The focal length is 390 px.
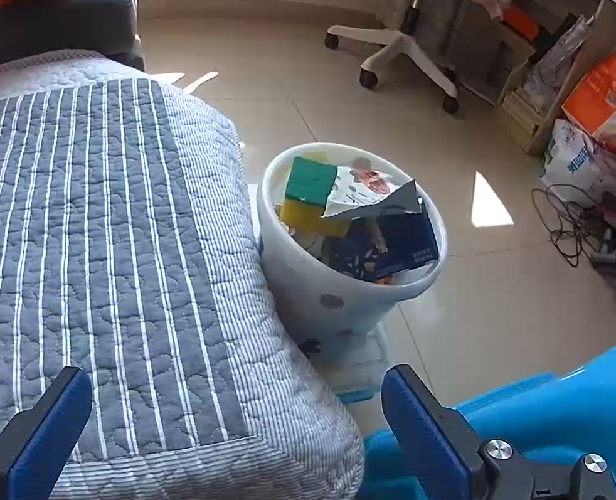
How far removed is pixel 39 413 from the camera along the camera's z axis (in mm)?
72

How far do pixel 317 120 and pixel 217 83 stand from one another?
1.037ft

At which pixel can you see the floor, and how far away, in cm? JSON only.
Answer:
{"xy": [286, 74], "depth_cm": 115.6}

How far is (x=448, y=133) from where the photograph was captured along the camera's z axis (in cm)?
115.7

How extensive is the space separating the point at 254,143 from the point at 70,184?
586 millimetres

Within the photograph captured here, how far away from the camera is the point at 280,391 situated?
0.890 feet

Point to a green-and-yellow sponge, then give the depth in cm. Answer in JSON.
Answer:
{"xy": [311, 189], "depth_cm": 33.2}

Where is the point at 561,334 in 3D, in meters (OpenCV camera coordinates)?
(0.615, 0.186, 0.762)

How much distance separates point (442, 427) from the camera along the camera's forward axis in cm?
8.2

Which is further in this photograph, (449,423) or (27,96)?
(27,96)

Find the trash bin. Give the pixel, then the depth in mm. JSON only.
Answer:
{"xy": [335, 287], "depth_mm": 305}

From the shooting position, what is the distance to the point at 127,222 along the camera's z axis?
0.332 metres

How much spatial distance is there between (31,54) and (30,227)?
1.393 feet

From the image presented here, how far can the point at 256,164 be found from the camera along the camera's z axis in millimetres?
843

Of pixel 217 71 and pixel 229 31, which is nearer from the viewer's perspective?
pixel 217 71

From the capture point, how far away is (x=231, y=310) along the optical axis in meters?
0.298

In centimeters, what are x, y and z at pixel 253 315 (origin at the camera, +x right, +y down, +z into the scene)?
(-4.3, 5.2, 30.2)

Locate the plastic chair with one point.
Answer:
[612,418]

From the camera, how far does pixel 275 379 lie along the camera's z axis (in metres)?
0.276

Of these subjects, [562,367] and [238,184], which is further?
[562,367]

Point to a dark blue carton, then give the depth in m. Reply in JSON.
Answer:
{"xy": [404, 241], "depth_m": 0.334}

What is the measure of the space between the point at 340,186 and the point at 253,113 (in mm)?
737
